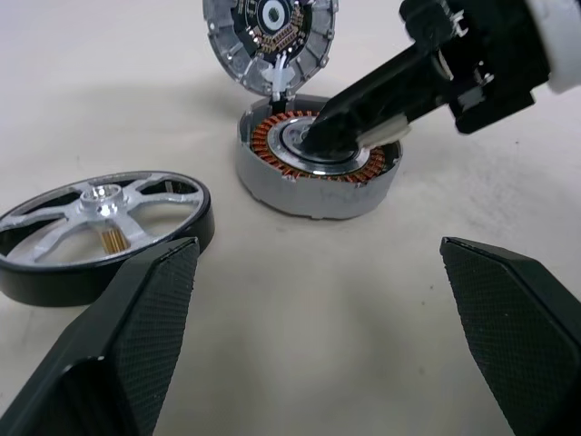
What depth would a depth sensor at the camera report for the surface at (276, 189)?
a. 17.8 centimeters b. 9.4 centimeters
a.
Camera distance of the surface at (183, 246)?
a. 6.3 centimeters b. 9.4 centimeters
b.
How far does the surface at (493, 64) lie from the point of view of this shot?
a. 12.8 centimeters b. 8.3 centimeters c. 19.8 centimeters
a.
